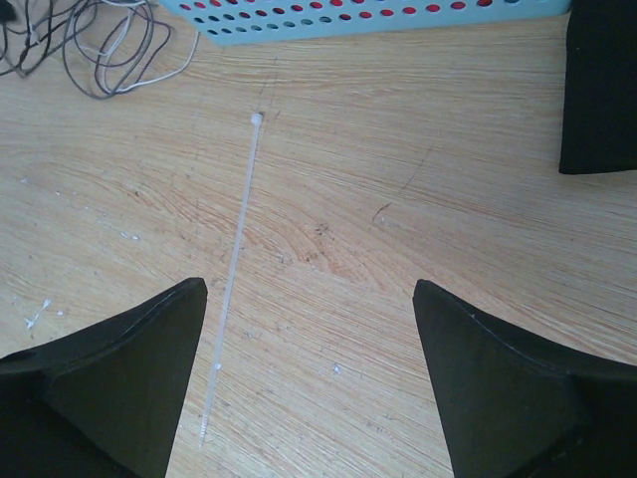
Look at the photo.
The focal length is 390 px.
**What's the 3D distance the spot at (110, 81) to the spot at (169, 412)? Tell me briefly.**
Around 15.6 inches.

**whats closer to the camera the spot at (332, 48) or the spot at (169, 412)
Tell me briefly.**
The spot at (169, 412).

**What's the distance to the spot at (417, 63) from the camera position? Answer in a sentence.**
It's 10.3 inches away.

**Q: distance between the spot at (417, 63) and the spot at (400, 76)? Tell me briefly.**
Close to 0.5 inches.

